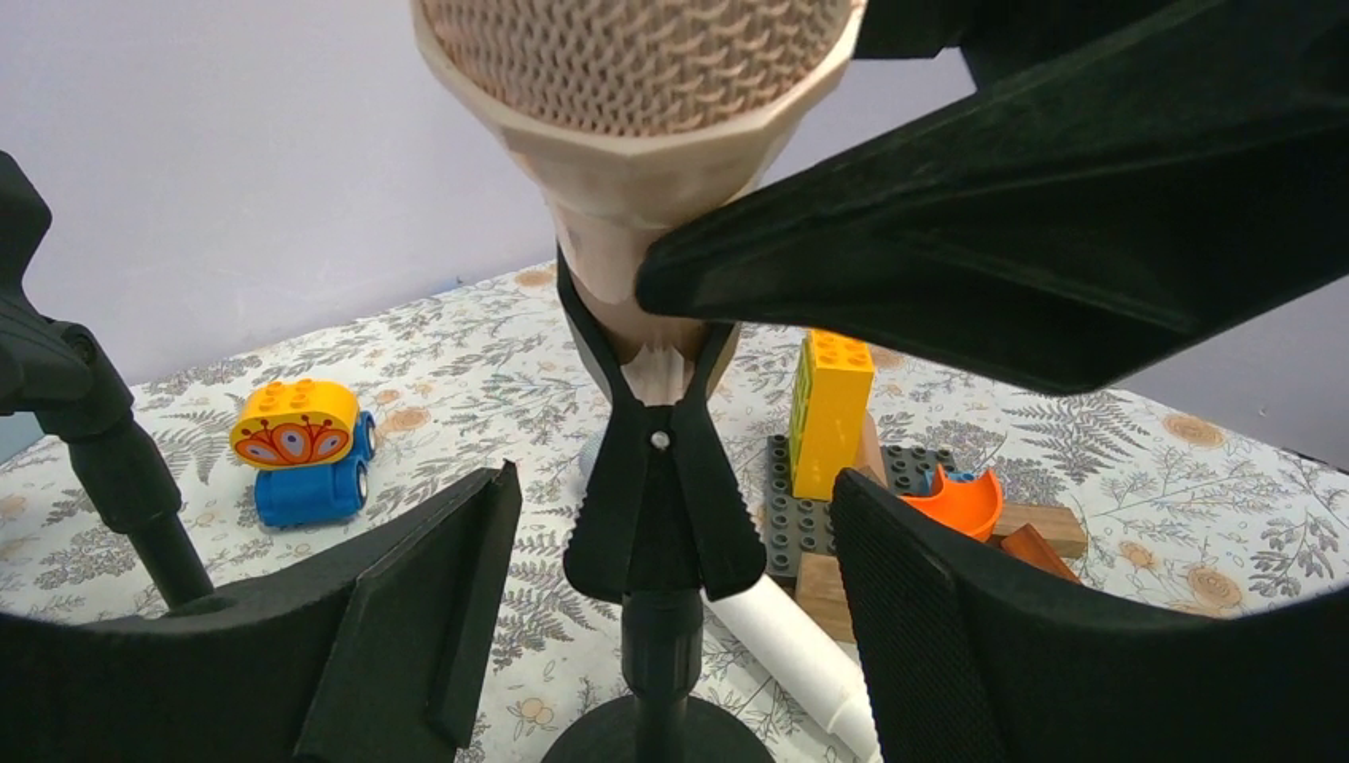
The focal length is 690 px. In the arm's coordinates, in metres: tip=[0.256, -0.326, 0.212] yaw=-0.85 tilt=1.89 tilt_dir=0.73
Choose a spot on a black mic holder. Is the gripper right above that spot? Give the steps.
Black mic holder: pixel (656, 509)
Where the gripper would land: (667, 474)
Offset right in the image: about -0.003 m
Offset up in the image: about -0.021 m
Image right, in the arm's axes = (cos(yaw), sin(yaw)) = (cos(-0.85), sin(-0.85)) = (0.660, -0.751)
Image up, in the arm's axes = (-sin(yaw), cos(yaw)) = (0.751, 0.660)
Move = offset right * image right + offset up * image up = -0.003 * (0.660, -0.751) + (-0.021) * (0.751, 0.660) = (-0.018, -0.012) m
Target = tip + move = (0.256, -0.326) + (-0.018, -0.012) = (0.238, -0.338) m
Distance to move = sqrt((-0.018)^2 + (-0.012)^2) = 0.022 m
Lined up (within 0.02 m)? 0.022 >= 0.02, so no
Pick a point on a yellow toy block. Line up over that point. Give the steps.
Yellow toy block: pixel (832, 410)
Where the gripper would land: (667, 474)
Offset right in the image: about 0.094 m
Offset up in the image: about 0.209 m
Image right, in the arm's axes = (cos(yaw), sin(yaw)) = (cos(-0.85), sin(-0.85)) = (0.660, -0.751)
Image up, in the arm's axes = (-sin(yaw), cos(yaw)) = (0.751, 0.660)
Move = offset right * image right + offset up * image up = 0.094 * (0.660, -0.751) + 0.209 * (0.751, 0.660) = (0.219, 0.067) m
Target = tip + move = (0.256, -0.326) + (0.219, 0.067) = (0.475, -0.259) m
Distance to move = sqrt(0.219^2 + 0.067^2) = 0.229 m
Already lined up (within 0.02 m)? 0.229 >= 0.02, so no
